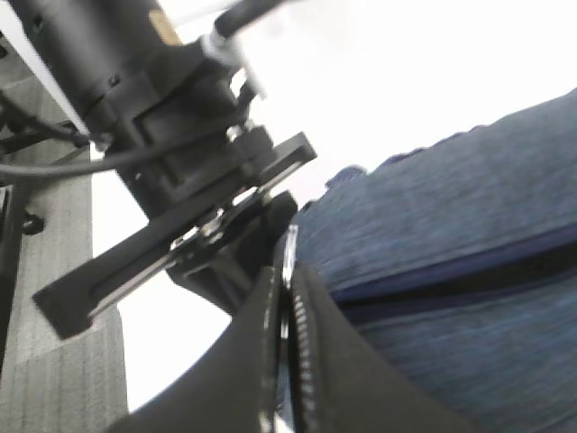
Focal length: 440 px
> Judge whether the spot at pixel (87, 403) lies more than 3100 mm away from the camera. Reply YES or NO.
NO
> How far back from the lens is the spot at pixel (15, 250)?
458 mm
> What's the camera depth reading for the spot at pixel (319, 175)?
444 mm
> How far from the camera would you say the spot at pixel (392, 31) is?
564 mm
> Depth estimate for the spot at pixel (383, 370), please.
72 mm
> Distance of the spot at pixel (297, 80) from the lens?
548 mm
